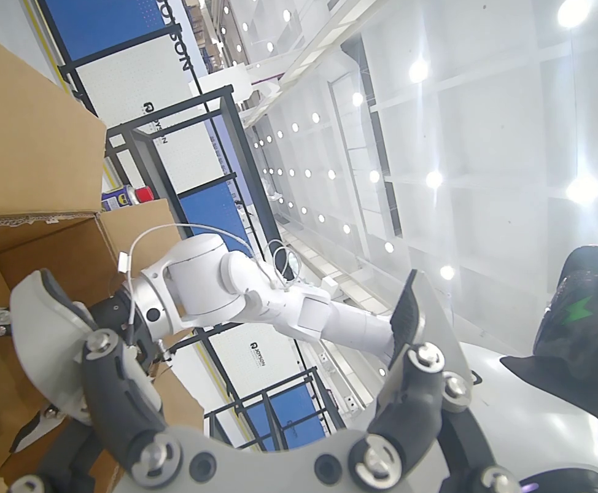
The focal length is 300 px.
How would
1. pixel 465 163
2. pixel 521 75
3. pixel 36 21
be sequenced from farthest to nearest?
1. pixel 465 163
2. pixel 521 75
3. pixel 36 21

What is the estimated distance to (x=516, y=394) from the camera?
1.392 ft

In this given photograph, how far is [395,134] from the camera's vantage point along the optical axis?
6190 mm

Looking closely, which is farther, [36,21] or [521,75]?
[521,75]

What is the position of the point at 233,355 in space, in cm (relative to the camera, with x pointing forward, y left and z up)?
(320.8, 73.4, -122.7)

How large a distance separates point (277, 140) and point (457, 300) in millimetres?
6221

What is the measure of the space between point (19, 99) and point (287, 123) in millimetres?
9180

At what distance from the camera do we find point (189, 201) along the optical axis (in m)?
2.935

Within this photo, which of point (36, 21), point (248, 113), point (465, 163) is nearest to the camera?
point (36, 21)

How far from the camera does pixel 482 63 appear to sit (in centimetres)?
437.8

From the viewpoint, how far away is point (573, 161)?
390.0 centimetres

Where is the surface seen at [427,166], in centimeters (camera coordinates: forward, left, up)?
(576.8, -237.5, 148.3)

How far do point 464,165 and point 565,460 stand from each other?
5615mm

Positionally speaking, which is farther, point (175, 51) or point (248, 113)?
point (248, 113)

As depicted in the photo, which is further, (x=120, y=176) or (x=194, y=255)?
(x=120, y=176)

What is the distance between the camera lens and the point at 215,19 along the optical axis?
309.88 inches

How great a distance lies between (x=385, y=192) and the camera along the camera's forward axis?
6694 millimetres

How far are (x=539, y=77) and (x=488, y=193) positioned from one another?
1.670m

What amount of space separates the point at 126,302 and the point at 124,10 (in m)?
3.197

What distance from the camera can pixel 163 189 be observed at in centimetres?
106.7

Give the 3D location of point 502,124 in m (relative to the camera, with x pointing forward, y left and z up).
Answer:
(4.467, -2.920, 1.744)

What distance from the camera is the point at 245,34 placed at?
8101mm

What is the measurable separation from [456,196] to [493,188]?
0.639 meters
